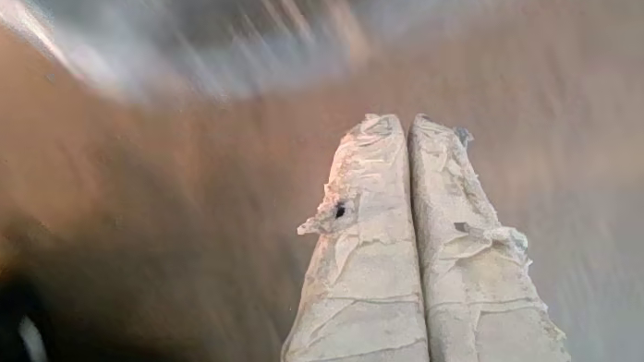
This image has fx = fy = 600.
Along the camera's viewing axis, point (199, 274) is 597 millimetres out.
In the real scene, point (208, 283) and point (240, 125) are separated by 171 millimetres, point to point.
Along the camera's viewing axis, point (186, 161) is 549 millimetres out.
